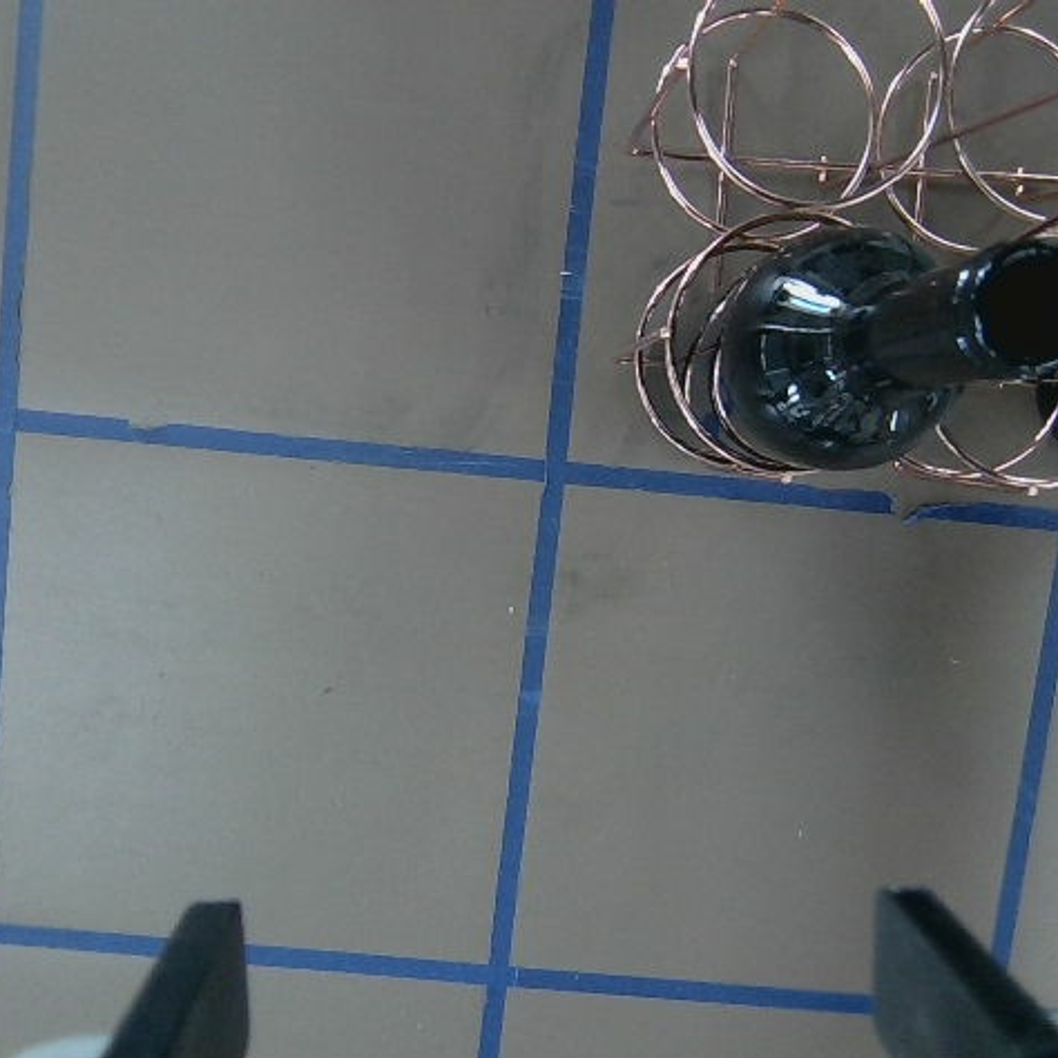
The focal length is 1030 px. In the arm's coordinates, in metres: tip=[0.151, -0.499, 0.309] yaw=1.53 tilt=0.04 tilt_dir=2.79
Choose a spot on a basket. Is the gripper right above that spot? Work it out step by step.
Basket: pixel (762, 88)
Going straight down, the gripper lands at: (496, 629)
Error right in the image ≈ 0.119 m
Error up in the image ≈ 0.236 m
Image right, in the arm's axes = (cos(yaw), sin(yaw)) = (cos(1.53), sin(1.53)) = (0.041, 0.999)
Image up, in the arm's axes = (-sin(yaw), cos(yaw)) = (-0.999, 0.041)
Move = error right × image right + error up × image up = 0.119 × (0.041, 0.999) + 0.236 × (-0.999, 0.041) = (-0.231, 0.129) m
Goal = tip + move = (0.151, -0.499) + (-0.231, 0.129) = (-0.080, -0.370) m
Length of the move = √((-0.231)² + 0.129²) = 0.265 m
Lined up (within 0.02 m)? 0.265 ≥ 0.02, so no
